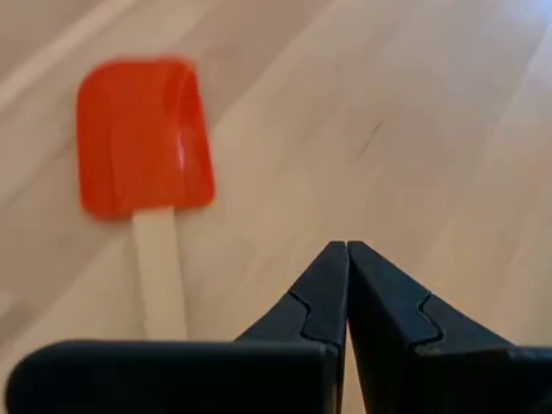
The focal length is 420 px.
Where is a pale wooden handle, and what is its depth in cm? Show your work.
Location: (153, 221)
Edge pixels: (139, 277), (180, 272)
Apparent size = √((180 - 139)² + (277 - 272)²) = 41 px
Physical size ≈ 1.9 cm
Depth = focal length × physical size / apparent size = 420 × 1.9 / 41 = 19.5 cm
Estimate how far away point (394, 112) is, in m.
0.271
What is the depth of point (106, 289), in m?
0.196
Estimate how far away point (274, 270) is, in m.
0.221
